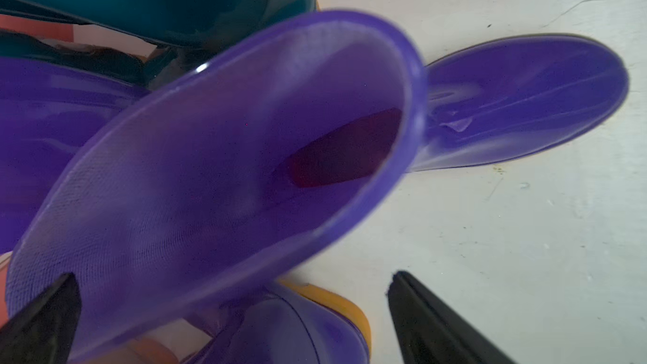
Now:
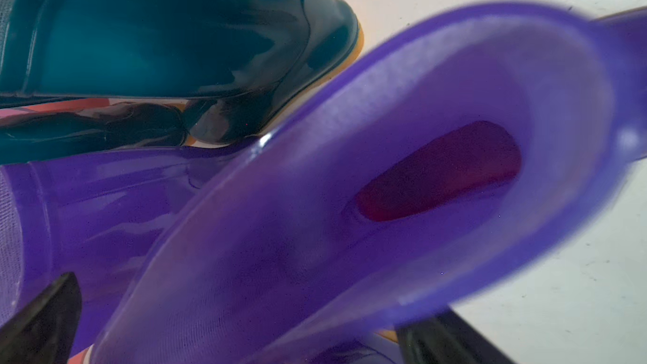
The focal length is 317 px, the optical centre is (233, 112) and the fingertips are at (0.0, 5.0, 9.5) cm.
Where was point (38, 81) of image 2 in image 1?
out of view
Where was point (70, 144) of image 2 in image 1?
[20, 56]
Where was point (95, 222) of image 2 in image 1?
[32, 125]
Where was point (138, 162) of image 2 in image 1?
[88, 84]
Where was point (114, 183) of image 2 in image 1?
[61, 95]
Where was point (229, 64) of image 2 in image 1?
[190, 14]
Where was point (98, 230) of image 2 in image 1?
[34, 133]
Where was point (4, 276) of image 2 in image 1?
out of view
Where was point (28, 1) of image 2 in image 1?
out of view
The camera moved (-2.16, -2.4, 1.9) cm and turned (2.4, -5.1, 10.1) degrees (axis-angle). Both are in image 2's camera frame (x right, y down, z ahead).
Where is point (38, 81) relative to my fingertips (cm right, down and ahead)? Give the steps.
Match in image 1: out of view, so can't triangulate
Depth ≈ 17.1 cm
Right of the camera ≈ -10.5 cm
Down from the camera ≈ -1.5 cm
Offset = (right, down, depth) - fingertips = (-10.5, -1.5, 17.1) - (0.0, 5.0, 9.5) = (-10.5, -6.5, 7.6) cm
Is that point where the fingertips would close? no
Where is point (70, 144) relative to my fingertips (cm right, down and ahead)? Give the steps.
Match in image 1: (20, 56)
Lens distortion: small, but non-square pixels can throw off triangulation
Depth ≈ 29.5 cm
Right of the camera ≈ -15.3 cm
Down from the camera ≈ 2.9 cm
Offset = (right, down, depth) - fingertips = (-15.3, 2.9, 29.5) - (0.0, 5.0, 9.5) = (-15.3, -2.1, 20.0) cm
Is that point where the fingertips would close? no
